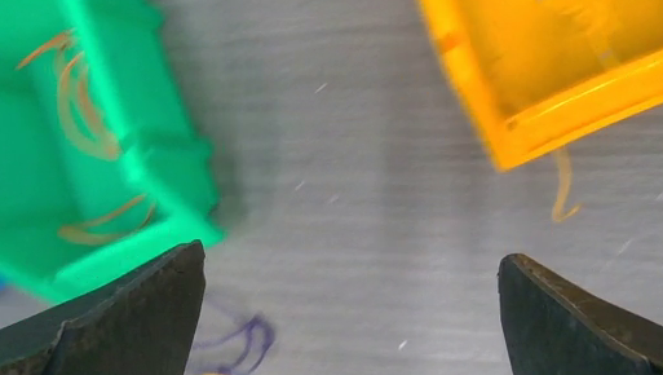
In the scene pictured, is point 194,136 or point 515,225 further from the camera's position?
point 194,136

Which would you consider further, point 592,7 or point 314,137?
point 314,137

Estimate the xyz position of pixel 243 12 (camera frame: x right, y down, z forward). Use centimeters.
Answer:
(-5.2, -10.5, 33.8)

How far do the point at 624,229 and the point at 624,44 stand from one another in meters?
0.092

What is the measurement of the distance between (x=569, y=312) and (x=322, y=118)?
0.786ft

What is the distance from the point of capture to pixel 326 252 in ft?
1.066

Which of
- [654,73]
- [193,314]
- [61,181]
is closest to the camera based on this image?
[193,314]

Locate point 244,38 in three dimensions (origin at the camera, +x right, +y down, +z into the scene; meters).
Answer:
(-0.051, -0.089, 0.339)

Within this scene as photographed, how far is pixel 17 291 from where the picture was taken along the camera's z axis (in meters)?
0.399

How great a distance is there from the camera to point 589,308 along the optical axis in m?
0.098

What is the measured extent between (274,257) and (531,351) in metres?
0.230

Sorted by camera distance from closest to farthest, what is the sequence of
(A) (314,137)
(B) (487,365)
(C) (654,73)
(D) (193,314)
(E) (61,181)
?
(D) (193,314), (C) (654,73), (B) (487,365), (A) (314,137), (E) (61,181)

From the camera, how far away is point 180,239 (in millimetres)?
311

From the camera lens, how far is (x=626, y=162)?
273 millimetres

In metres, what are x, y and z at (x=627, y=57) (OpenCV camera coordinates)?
(0.146, -0.064, 0.269)

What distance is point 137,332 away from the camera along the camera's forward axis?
0.109m

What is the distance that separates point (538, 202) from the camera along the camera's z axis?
28.7cm

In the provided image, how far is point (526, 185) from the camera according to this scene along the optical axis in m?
0.288

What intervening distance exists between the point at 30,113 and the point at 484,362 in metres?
0.322

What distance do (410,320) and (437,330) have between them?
16 mm

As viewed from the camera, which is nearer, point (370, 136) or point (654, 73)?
point (654, 73)

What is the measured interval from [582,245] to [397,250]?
9.7 cm

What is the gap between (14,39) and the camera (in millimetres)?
350
